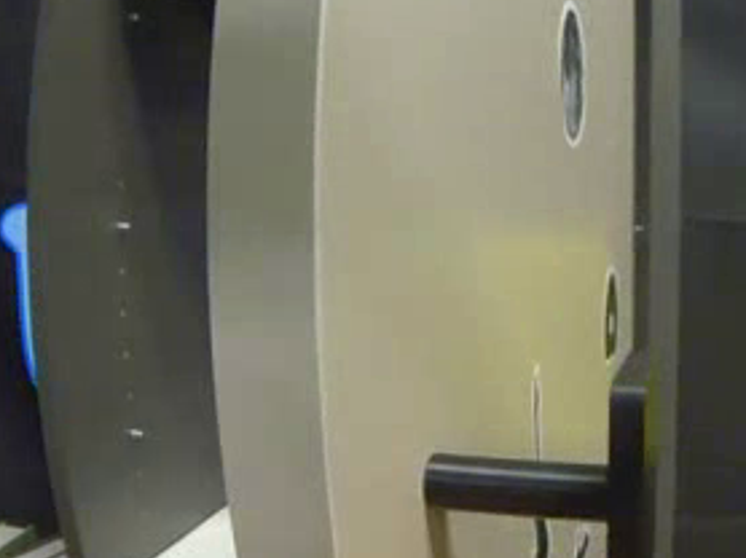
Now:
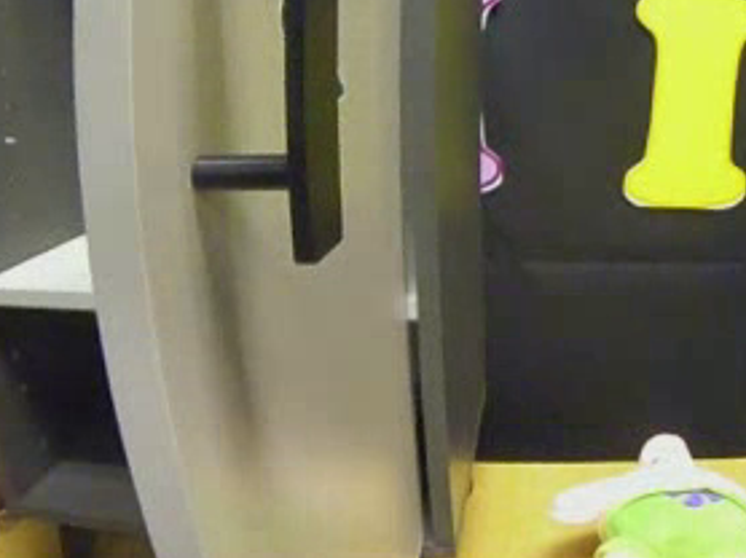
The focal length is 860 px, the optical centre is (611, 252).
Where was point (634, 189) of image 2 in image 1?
out of view
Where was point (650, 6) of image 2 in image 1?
out of view
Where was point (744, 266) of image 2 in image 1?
out of view
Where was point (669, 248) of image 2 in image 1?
out of view
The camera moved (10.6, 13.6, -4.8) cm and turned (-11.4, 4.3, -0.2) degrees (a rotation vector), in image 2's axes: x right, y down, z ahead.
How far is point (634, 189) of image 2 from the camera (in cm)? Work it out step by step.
In image 1: out of view, so can't triangulate
Estimated depth ≈ 106.9 cm
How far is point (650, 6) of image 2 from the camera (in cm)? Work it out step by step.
In image 1: out of view, so can't triangulate
Estimated depth ≈ 101.5 cm
